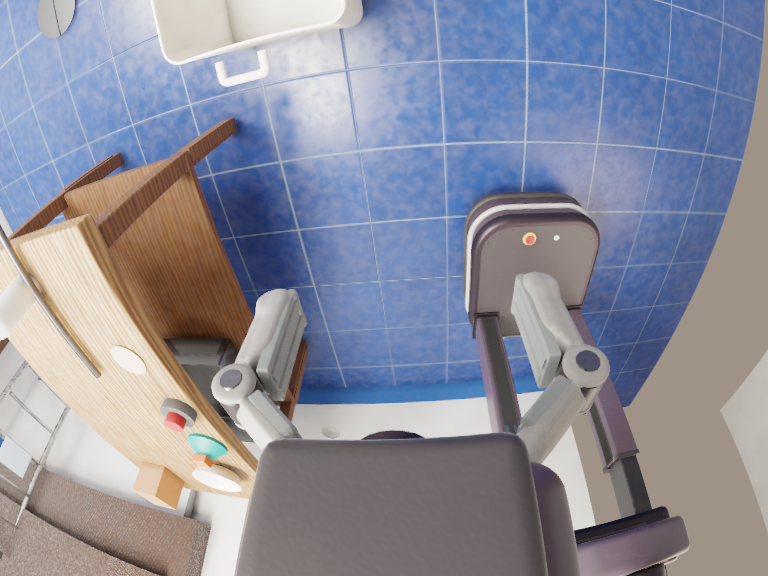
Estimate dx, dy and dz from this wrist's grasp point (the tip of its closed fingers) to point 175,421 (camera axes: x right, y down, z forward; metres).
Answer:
(-0.528, 0.330, 0.661)

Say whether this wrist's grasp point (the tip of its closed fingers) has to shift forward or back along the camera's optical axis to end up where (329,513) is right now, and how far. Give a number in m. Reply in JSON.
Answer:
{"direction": "back", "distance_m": 0.088}

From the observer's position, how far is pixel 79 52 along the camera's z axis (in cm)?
91.1

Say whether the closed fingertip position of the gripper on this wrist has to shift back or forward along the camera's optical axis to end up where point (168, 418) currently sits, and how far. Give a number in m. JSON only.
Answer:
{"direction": "forward", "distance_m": 0.660}

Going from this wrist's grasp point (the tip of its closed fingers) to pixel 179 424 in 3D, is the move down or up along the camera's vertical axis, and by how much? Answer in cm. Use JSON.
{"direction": "down", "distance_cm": 33.9}

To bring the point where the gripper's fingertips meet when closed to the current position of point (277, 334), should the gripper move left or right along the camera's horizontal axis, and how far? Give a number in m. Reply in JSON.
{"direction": "left", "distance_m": 0.038}

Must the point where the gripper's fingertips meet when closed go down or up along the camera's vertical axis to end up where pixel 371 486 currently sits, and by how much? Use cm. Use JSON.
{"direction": "down", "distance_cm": 1.7}

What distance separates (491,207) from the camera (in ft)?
4.013

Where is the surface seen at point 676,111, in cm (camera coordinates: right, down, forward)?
(116.2, -70.1, 102.5)

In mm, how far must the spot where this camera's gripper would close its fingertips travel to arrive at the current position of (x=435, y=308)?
1628

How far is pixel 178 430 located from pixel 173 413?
0.051m

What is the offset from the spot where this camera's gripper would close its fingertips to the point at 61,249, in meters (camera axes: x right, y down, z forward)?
(-0.621, -0.076, 0.393)

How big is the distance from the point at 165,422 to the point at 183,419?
5.0cm

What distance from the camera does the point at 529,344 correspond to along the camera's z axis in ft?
0.329

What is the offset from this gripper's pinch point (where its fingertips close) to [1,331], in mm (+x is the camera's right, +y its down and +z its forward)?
(-785, 85, 338)

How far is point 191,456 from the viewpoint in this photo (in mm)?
1058

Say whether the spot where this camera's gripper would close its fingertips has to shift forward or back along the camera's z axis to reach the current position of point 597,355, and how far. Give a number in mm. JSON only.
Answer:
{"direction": "back", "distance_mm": 39}

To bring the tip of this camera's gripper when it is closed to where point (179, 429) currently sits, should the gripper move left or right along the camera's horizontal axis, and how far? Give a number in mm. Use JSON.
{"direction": "left", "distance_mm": 530}

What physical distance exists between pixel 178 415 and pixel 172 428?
0.049 metres

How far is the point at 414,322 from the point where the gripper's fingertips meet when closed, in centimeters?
168.6
